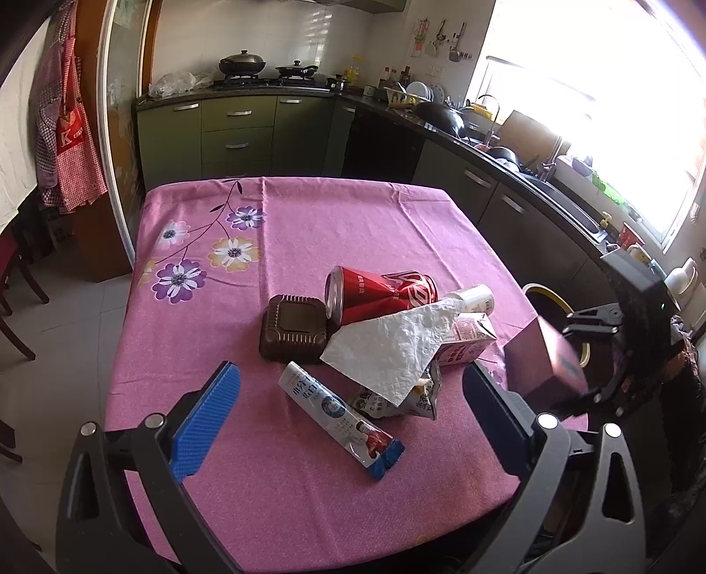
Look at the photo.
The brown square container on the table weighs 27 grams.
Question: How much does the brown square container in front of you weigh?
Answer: It weighs 27 grams.

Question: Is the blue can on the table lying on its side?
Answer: The can is lying on its side, but it is red rather than blue.

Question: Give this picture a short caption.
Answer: Packaging and a crumpled tissue on a pink tablecloth in a kitchen.

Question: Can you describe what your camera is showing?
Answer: A kitchen with green and dark cabinets is behind a table with a pink cloth, where a red can, a brown square container, a white tissue and various packages are piled in front of my gripper, and another gripper is at the right.

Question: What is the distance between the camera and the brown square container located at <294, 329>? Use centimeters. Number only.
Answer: 24.7

